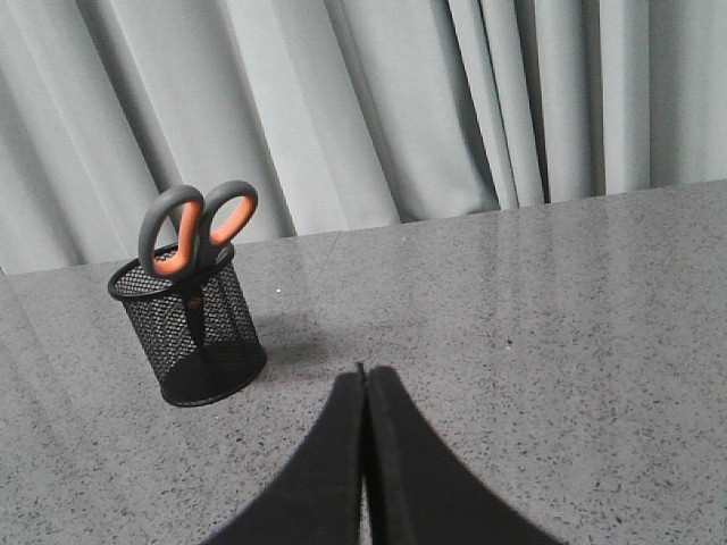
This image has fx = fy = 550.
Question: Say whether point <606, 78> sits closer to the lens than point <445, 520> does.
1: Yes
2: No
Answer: 2

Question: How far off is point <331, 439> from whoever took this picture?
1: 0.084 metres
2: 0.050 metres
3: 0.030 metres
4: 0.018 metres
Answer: 1

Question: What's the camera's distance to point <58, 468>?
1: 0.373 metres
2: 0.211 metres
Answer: 1

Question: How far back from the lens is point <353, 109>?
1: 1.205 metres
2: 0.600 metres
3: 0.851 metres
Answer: 2

